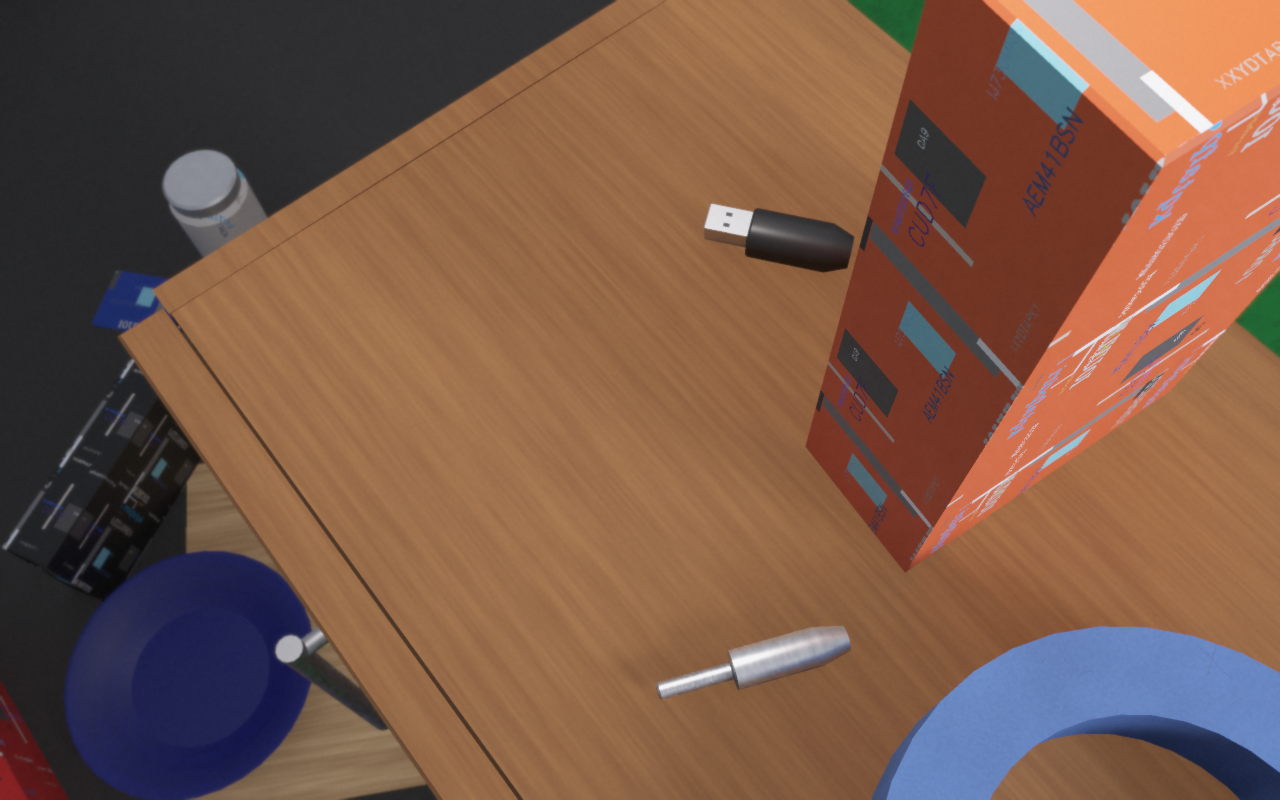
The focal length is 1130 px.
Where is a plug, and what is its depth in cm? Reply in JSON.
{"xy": [766, 660], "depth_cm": 25.5}
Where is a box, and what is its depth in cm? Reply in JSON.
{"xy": [108, 491], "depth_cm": 78.5}
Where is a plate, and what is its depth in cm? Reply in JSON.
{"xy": [186, 676], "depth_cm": 80.6}
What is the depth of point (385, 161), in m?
0.33
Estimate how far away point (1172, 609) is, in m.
0.27
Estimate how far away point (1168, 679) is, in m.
0.24
